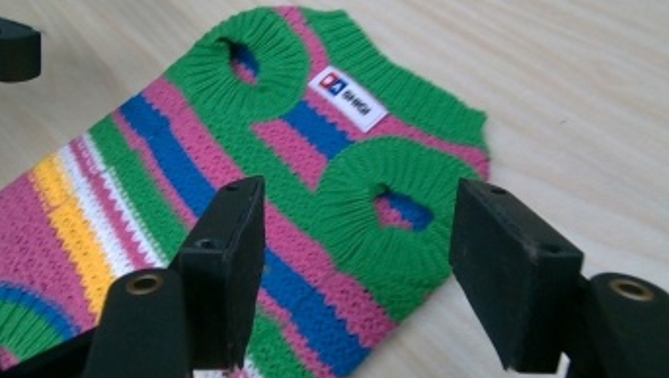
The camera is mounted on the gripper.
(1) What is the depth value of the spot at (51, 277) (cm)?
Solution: 17 cm.
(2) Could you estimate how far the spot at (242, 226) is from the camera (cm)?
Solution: 8 cm.
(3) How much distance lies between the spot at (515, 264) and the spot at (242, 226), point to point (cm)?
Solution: 5 cm.
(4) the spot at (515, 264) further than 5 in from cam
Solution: No.
